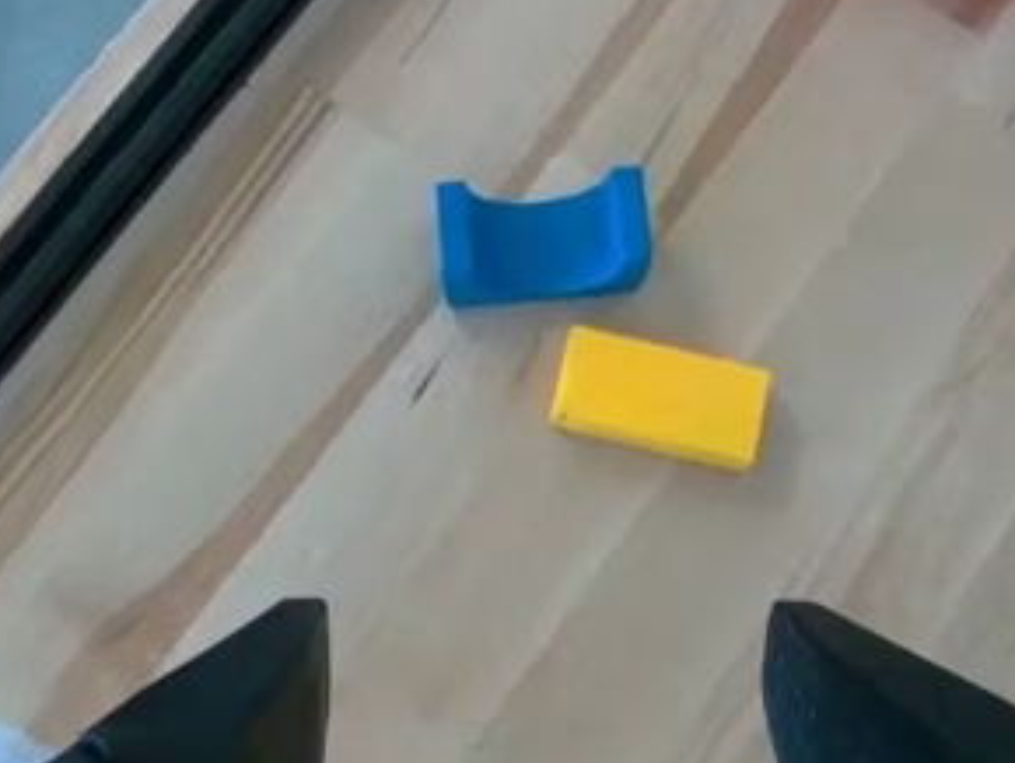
How wide must the gripper open to fit around the yellow block near (652, 397)? 0.030 m
In the real world, how long is the yellow block near (652, 397)? 0.059 m
Report the point-to-point distance between the yellow block near (652, 397) and the curved blue block near (561, 246). 0.055 m
